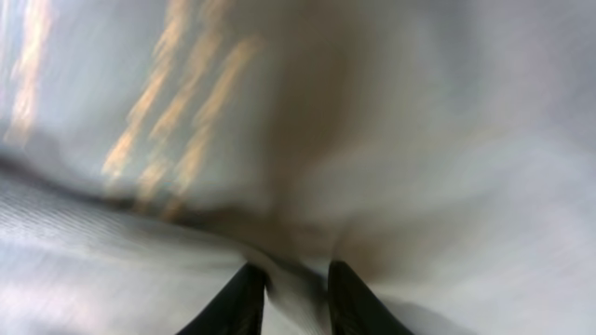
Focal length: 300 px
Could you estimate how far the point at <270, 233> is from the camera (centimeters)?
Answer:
~9.3 centimeters
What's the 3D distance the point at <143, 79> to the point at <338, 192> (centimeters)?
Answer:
~6.1 centimeters
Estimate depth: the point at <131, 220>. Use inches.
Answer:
~3.6 inches
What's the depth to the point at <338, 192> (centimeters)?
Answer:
~8.9 centimeters
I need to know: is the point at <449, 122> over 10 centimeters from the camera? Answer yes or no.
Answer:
No
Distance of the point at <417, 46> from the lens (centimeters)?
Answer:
~7.4 centimeters
